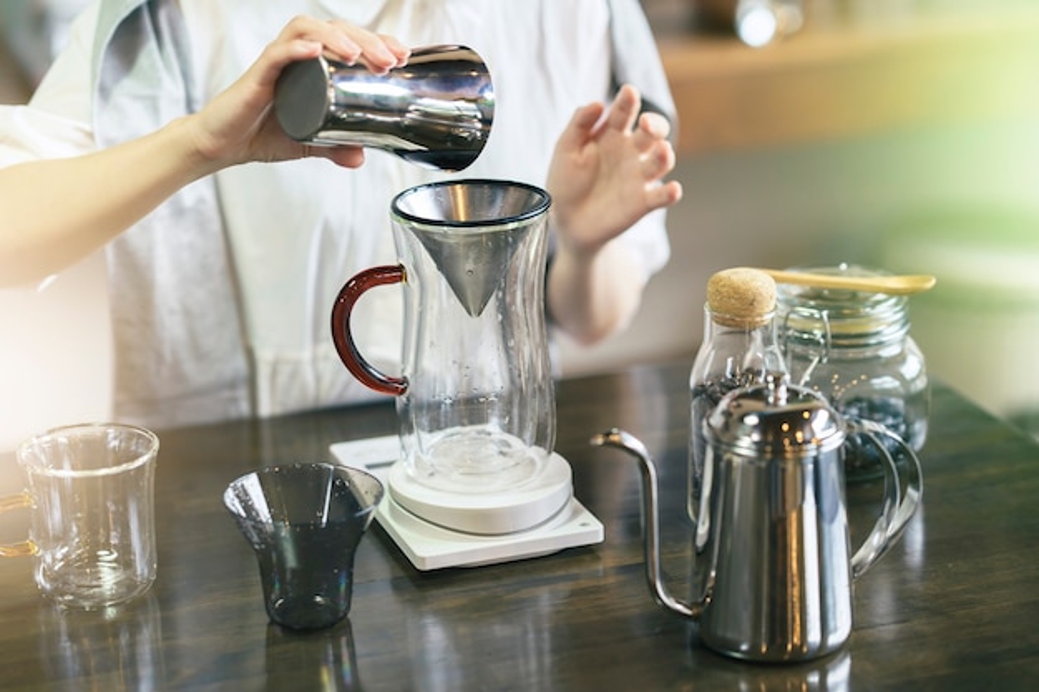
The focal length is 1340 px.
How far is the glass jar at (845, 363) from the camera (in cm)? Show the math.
Opposite edges: (850, 266), (851, 482)
True span: about 20.3 cm
Span in pixels = sqrt((851 - 850)^2 + (482 - 266)^2) = 216 px
Distance = focal length * true span / span in pixels = 1340 * 20.3 / 216 = 125.9 cm
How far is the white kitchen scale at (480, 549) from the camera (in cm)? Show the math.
Opposite edges: (329, 445), (603, 540)
True span: about 24.2 cm
Span in pixels = sqrt((603 - 329)^2 + (540 - 445)^2) = 290 px
Distance = focal length * true span / span in pixels = 1340 * 24.2 / 290 = 111.8 cm
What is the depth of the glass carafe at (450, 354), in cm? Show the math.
Opposite edges: (446, 180), (446, 490)
True span: about 26.7 cm
Span in pixels = 490 - 180 = 310 px
Distance = focal length * true span / span in pixels = 1340 * 26.7 / 310 = 115.4 cm
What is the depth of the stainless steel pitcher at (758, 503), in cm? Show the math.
Opposite edges: (594, 445), (910, 445)
True span: about 22.2 cm
Span in pixels = 910 - 594 = 316 px
Distance = focal length * true span / span in pixels = 1340 * 22.2 / 316 = 94.1 cm
